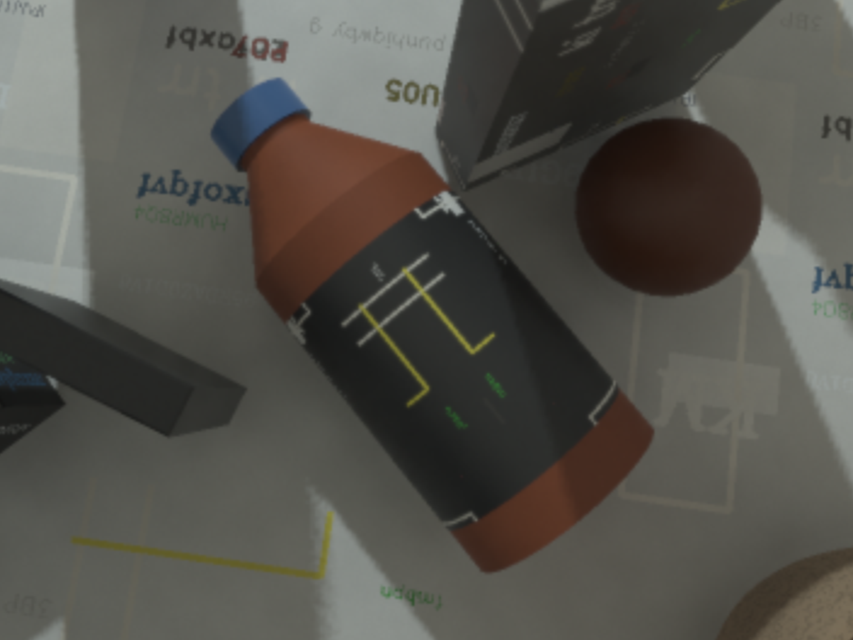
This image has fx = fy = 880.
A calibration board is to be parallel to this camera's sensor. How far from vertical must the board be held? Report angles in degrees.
85
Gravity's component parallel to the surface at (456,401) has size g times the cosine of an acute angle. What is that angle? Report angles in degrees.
74
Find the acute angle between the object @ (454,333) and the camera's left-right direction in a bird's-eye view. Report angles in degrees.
51
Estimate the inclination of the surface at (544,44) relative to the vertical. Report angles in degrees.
0
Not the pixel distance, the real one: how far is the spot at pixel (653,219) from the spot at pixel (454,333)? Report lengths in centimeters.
6.9
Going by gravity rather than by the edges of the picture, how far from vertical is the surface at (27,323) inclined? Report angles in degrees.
89
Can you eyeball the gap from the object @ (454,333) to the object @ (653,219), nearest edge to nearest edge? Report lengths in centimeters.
2.2
